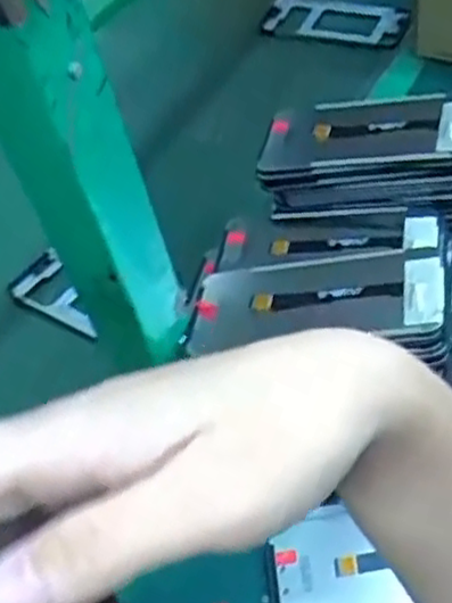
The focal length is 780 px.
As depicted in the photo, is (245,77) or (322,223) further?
(245,77)

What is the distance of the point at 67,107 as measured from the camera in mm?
369

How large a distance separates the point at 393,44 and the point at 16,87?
1.933 feet

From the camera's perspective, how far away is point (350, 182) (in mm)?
566

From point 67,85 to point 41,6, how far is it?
0.033 meters

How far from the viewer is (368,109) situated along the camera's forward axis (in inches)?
23.60

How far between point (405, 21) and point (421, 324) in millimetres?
549

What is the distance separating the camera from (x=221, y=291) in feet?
1.658

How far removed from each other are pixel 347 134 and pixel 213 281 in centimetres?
16.4

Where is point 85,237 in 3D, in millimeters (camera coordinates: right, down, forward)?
(-69, -30, 418)

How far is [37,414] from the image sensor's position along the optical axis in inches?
8.72

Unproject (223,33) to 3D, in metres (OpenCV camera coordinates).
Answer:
(0.003, -0.325, 1.038)

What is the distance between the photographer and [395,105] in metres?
0.592

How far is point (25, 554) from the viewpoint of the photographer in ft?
0.645

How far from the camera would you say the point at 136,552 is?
190mm

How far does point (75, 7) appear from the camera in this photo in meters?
0.358

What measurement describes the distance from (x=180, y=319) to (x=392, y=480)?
0.250 metres

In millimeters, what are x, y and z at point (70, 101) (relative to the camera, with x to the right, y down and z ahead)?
(-65, -84, 369)

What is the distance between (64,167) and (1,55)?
0.055 m
